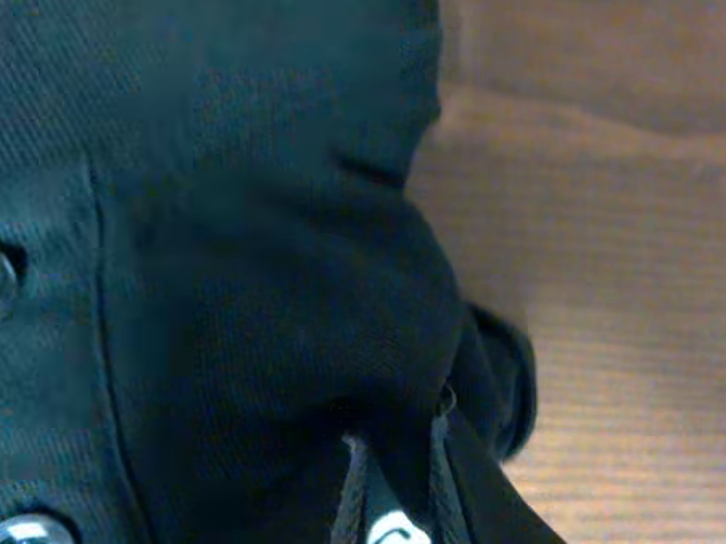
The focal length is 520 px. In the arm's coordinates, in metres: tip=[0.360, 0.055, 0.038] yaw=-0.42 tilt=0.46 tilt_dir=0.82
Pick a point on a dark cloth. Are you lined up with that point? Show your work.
Dark cloth: pixel (158, 118)
Spot straight below the gripper: (393, 443)
Offset right in the image ≈ -0.044 m
Offset up in the image ≈ 0.059 m
Image right, in the arm's axes = (cos(yaw), sin(yaw)) = (cos(-0.42), sin(-0.42)) = (0.913, -0.408)
Image up, in the arm's axes = (-sin(yaw), cos(yaw)) = (0.408, 0.913)
Move = offset right · image right + offset up · image up = -0.044 · (0.913, -0.408) + 0.059 · (0.408, 0.913) = (-0.016, 0.072) m
New position = tip + move = (0.360, 0.055) + (-0.016, 0.072) = (0.344, 0.127) m
Length of the move = √((-0.016)² + 0.072²) = 0.074 m
Lined up (within 0.02 m)? 0.074 ≥ 0.02, so no
